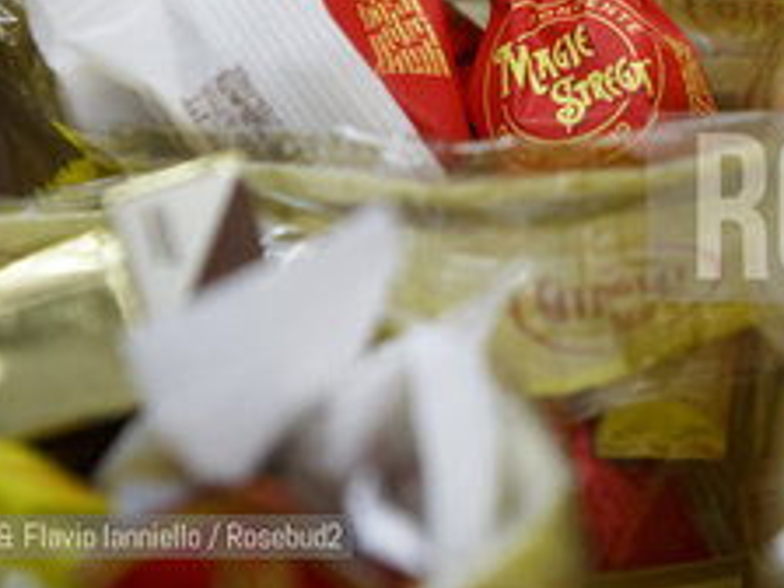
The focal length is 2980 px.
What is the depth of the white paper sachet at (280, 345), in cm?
27.5
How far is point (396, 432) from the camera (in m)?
0.276
